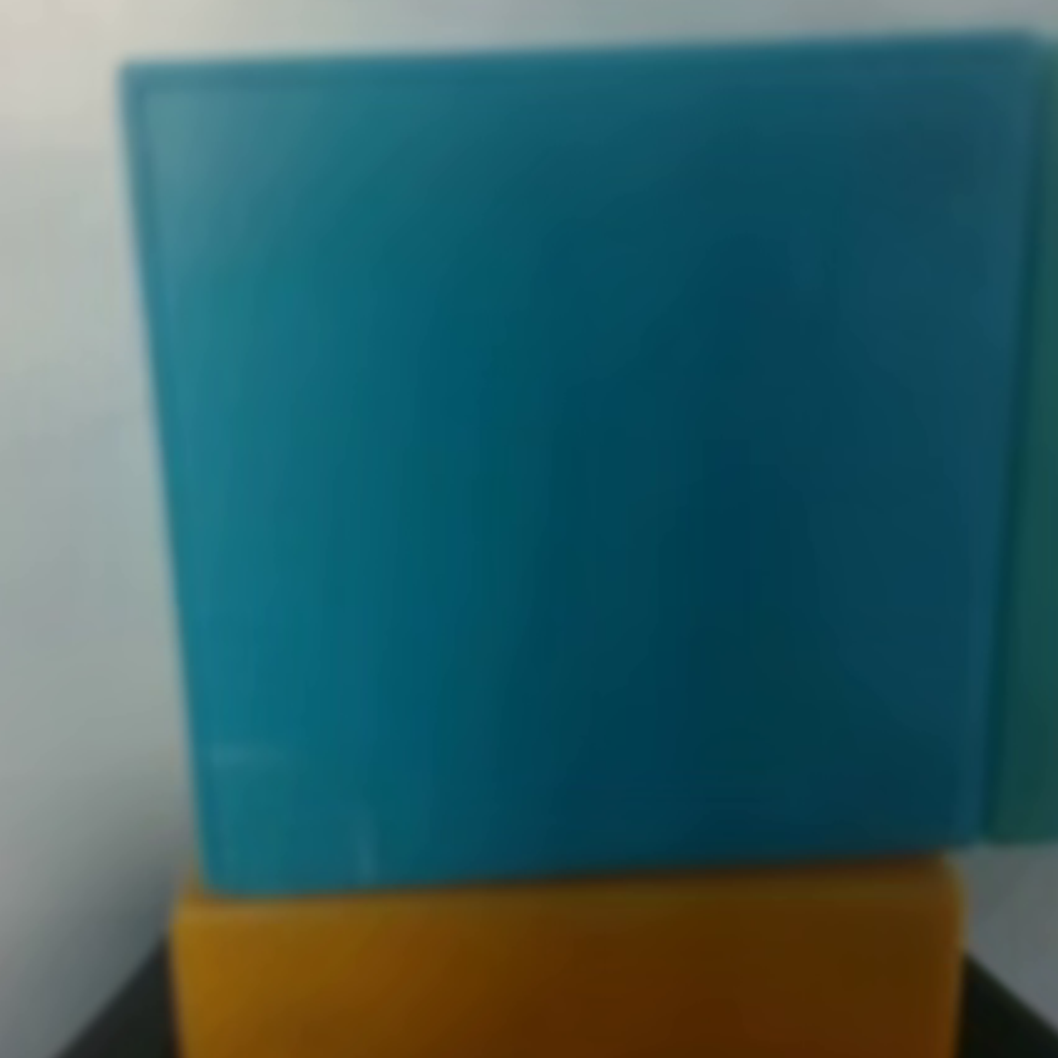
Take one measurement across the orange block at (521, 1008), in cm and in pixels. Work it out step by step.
Physical size ≈ 4.5 cm
Opposite edges: (177, 1008), (957, 1008)
Size in the image = 957 − 177 = 780 px
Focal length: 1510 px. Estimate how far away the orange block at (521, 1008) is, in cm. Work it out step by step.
Distance = focal length × physical size ÷ size in the image = 1510 × 4.5 ÷ 780 = 8.7 cm
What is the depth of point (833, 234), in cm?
7.8
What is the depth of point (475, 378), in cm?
7.9
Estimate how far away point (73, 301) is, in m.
0.11
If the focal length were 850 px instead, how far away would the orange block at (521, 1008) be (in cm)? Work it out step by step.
Distance = focal length × physical size ÷ size in the image = 850 × 4.5 ÷ 780 = 4.9 cm
